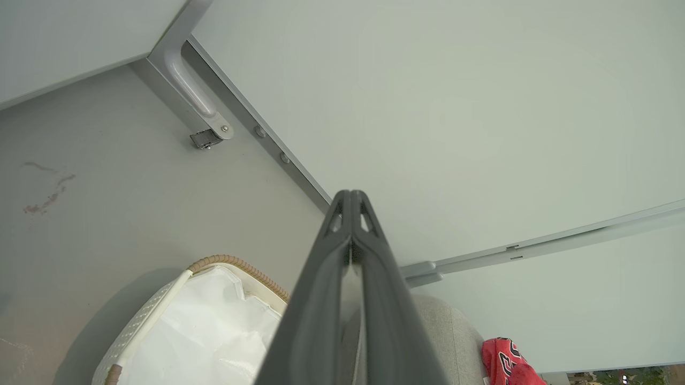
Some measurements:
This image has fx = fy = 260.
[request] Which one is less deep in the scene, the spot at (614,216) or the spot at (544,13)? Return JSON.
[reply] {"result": "spot at (544,13)"}
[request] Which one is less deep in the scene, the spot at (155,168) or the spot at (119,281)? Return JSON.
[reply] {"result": "spot at (119,281)"}
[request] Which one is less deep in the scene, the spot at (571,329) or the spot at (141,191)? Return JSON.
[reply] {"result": "spot at (141,191)"}
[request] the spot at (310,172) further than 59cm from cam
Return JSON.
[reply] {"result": true}
